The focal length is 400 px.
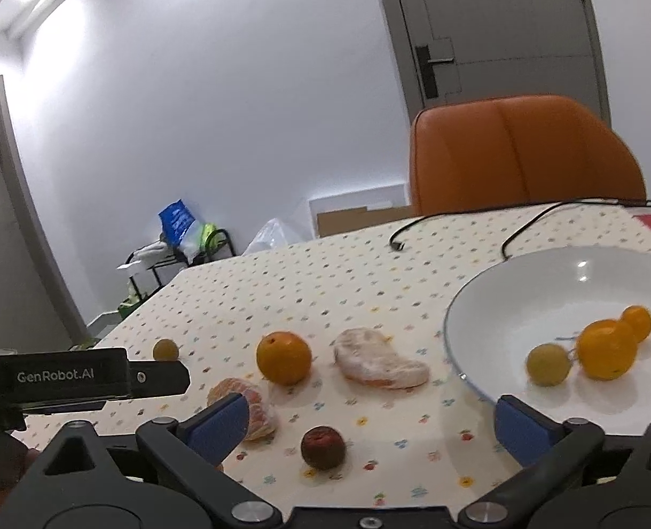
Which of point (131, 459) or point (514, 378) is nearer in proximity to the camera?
point (131, 459)

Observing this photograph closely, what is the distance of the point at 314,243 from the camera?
1.926 ft

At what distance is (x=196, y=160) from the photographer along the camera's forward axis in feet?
6.27

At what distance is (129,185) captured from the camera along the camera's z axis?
6.839ft

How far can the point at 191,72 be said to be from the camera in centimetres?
172.9

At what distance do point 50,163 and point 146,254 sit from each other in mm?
1157

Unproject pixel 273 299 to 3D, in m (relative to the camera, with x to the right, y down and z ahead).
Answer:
(-0.057, 0.038, 0.439)

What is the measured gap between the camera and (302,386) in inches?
11.16

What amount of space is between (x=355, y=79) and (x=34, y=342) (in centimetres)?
250.2

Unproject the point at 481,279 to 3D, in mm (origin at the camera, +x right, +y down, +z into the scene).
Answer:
(115, 10, 279)

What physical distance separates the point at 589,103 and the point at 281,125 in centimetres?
135.4

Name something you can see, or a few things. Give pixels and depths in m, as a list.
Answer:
- white plate (541, 275): 0.281 m
- dark red fruit (323, 447): 0.201 m
- small green-brown fruit (166, 348): 0.365 m

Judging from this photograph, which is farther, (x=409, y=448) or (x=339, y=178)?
(x=339, y=178)

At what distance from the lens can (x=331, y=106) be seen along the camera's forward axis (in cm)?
164.9

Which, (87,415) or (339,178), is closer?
(87,415)

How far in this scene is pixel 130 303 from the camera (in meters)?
2.13

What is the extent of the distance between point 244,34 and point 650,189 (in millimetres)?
1794

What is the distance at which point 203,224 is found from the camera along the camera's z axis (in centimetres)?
204.0
